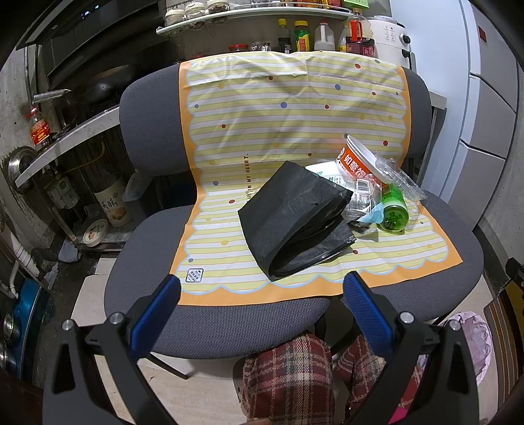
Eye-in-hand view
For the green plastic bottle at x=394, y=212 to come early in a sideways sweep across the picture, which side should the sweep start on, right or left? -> Right
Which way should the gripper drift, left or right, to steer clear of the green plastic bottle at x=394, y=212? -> Left
